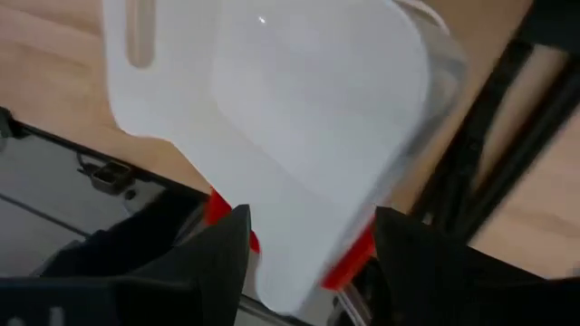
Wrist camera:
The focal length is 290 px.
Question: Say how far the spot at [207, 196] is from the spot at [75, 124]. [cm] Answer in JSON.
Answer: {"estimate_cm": 25.2}

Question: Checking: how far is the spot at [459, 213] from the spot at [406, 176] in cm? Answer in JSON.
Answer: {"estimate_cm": 5.9}

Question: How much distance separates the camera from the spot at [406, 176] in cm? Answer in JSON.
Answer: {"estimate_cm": 28.7}

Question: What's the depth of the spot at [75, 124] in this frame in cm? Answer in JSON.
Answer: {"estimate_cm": 47.8}

